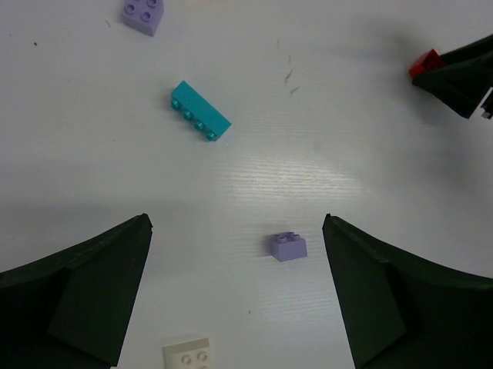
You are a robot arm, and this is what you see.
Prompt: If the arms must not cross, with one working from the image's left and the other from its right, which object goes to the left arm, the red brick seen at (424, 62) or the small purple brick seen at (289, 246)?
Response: The small purple brick.

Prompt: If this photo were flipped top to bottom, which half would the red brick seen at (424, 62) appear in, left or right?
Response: Right.

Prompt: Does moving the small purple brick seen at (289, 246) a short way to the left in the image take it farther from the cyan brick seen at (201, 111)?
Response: No.

